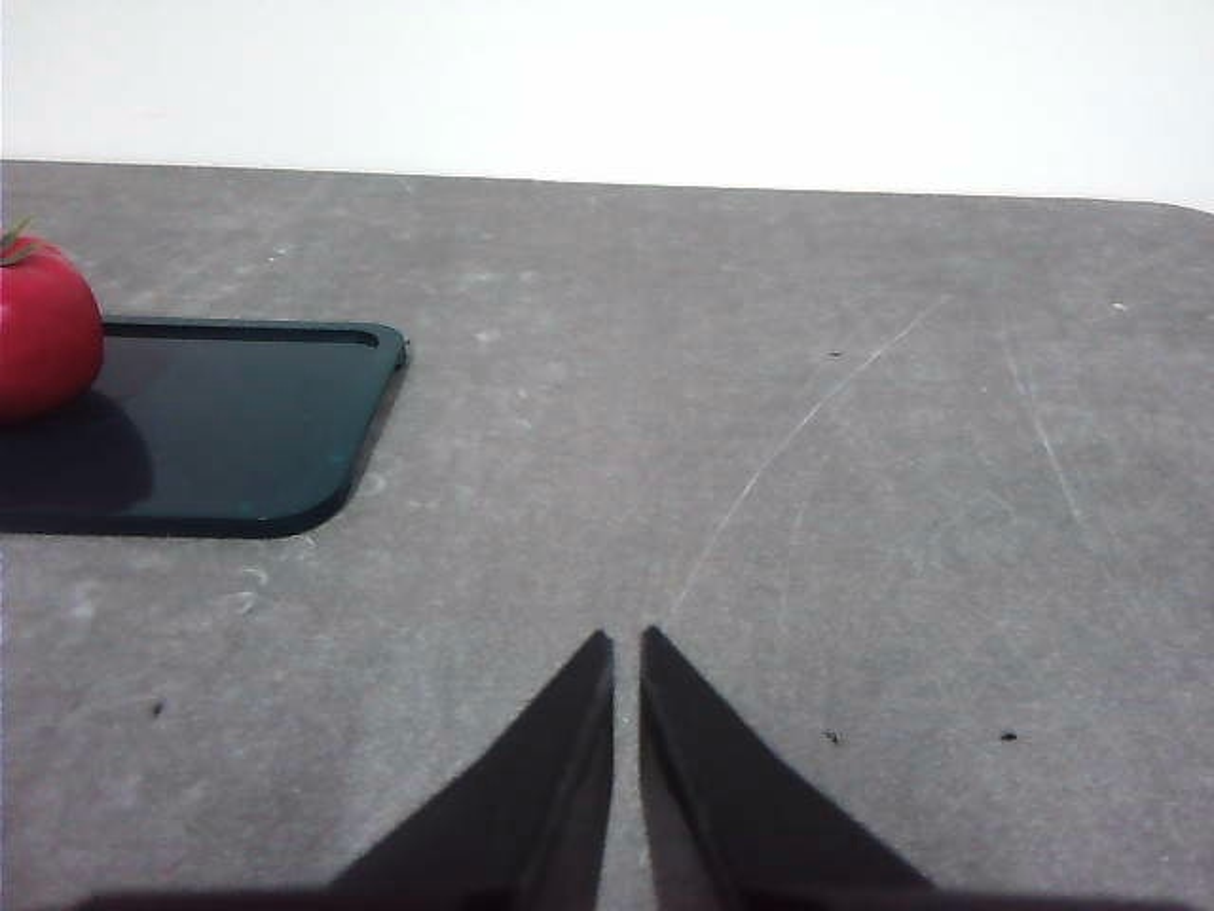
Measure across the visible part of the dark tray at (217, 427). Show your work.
Real size ≈ 14.2 cm
Edge pixels: (25, 423), (367, 431)
Size in the image = √((367 − 25)² + (431 − 423)²) = 342 px
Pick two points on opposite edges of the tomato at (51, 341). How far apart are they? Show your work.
Real size ≈ 6.7 cm
Edge pixels: (51, 245), (51, 409)
Size in the image = 409 − 245 = 164 px
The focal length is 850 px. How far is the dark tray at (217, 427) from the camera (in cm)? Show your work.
Distance = focal length × real size / size in the image = 850 × 14.2 / 342 = 35.3 cm
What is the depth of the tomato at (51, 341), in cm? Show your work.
Distance = focal length × real size / size in the image = 850 × 6.7 / 164 = 34.7 cm
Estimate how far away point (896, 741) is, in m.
0.249
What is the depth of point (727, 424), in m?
0.389
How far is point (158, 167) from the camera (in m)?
0.655
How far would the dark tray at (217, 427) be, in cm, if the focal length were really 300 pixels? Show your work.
Distance = focal length × real size / size in the image = 300 × 14.2 / 342 = 12.5 cm
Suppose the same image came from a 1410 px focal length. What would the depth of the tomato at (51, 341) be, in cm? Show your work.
Distance = focal length × real size / size in the image = 1410 × 6.7 / 164 = 57.6 cm
